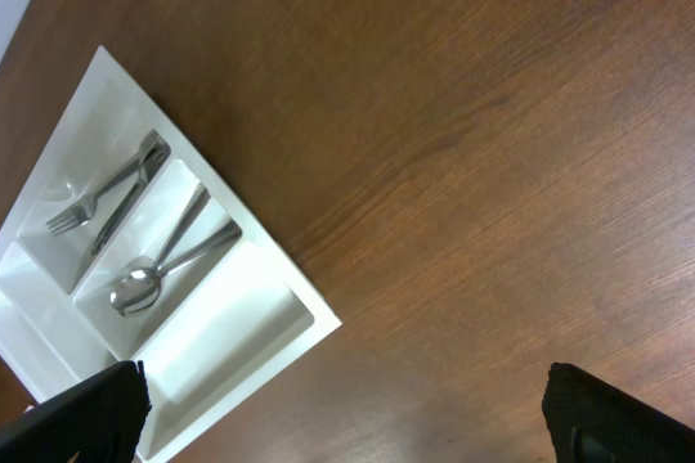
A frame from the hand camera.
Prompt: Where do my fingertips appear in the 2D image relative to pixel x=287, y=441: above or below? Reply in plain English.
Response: The fingertips appear above pixel x=287, y=441 in the 2D image.

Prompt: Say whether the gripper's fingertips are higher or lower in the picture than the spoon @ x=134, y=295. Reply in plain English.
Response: In the picture, the gripper's fingertips appear lower than the spoon @ x=134, y=295.

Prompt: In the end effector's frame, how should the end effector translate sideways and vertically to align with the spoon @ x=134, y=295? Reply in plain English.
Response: In the tool frame, pointing the fingers straight at the spoon @ x=134, y=295 calls for a shift of 237 millimetres left and 192 millimetres down.

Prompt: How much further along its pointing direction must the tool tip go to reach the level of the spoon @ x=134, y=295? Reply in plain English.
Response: Along the tool axis, the spoon @ x=134, y=295 sits beyond the tool tip by 325 millimetres.

